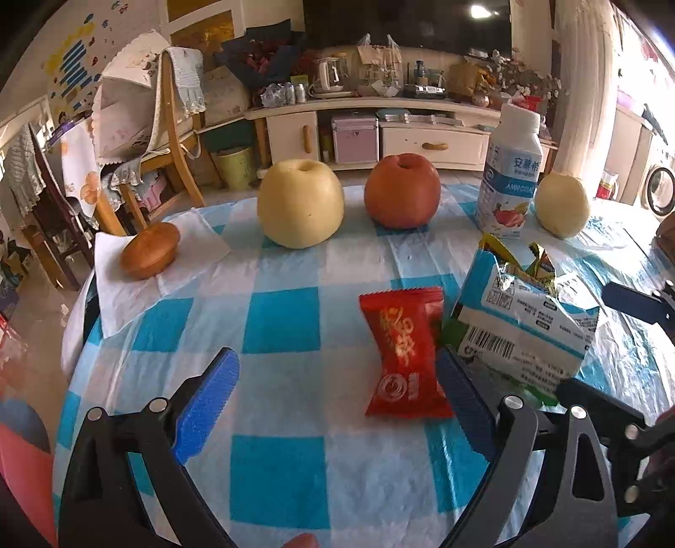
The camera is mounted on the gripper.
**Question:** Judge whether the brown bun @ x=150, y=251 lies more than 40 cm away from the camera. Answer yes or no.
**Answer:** no

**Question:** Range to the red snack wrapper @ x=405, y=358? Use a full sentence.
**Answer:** The depth of the red snack wrapper @ x=405, y=358 is 12.6 cm.

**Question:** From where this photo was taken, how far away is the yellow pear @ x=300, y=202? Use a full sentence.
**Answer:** The z-distance from the camera to the yellow pear @ x=300, y=202 is 19.3 cm.

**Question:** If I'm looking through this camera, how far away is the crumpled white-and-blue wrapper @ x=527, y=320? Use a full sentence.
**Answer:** From where the picture was taken, the crumpled white-and-blue wrapper @ x=527, y=320 is about 11.8 cm away.

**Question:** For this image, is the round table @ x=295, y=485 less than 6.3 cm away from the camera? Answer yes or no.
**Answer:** no

